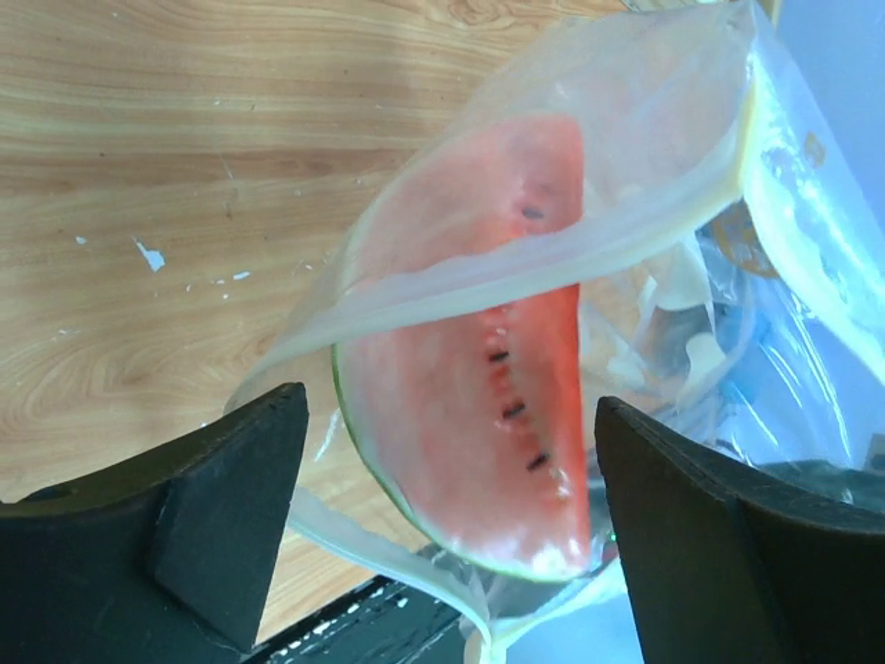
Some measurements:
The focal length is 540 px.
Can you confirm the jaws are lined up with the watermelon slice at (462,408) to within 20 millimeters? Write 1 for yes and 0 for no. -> 1
